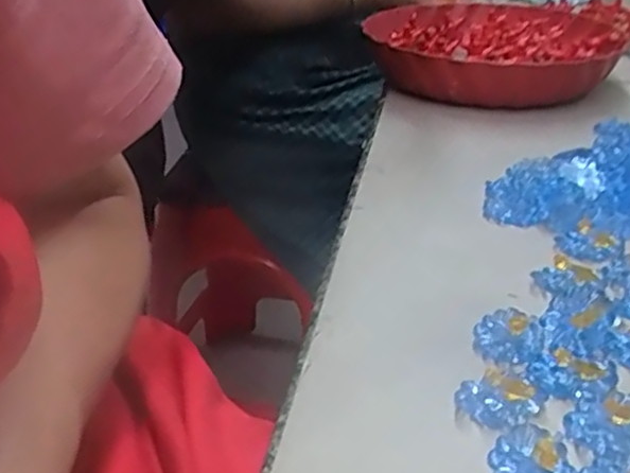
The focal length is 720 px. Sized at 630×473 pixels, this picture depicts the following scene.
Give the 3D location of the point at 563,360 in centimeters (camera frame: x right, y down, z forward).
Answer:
(11.0, 5.4, 31.4)

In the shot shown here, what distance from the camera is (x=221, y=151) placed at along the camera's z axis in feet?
3.220

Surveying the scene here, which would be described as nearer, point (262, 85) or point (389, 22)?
point (389, 22)

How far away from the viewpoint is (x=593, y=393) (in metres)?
0.299

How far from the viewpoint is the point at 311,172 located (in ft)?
3.055

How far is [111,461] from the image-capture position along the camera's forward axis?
1.021ft

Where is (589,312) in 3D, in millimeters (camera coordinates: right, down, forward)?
(127, 35, 329)

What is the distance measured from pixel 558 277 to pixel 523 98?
11.58 inches

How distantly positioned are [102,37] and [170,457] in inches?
7.40

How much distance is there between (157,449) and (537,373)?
0.578 feet

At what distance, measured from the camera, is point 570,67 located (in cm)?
58.1

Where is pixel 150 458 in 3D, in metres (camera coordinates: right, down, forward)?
(-0.075, 0.101, 0.325)

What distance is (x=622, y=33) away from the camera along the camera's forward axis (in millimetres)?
715

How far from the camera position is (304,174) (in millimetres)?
937

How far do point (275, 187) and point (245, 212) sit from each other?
63 millimetres

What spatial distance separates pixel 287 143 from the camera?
929mm

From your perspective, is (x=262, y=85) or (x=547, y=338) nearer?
(x=547, y=338)

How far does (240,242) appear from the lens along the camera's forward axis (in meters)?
1.039

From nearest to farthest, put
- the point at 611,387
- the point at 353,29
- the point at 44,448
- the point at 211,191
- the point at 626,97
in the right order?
the point at 44,448
the point at 611,387
the point at 626,97
the point at 353,29
the point at 211,191

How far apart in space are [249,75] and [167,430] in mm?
636

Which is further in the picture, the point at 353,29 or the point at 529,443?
the point at 353,29

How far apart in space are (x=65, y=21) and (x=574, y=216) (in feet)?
1.035

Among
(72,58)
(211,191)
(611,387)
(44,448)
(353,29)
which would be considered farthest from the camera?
(211,191)
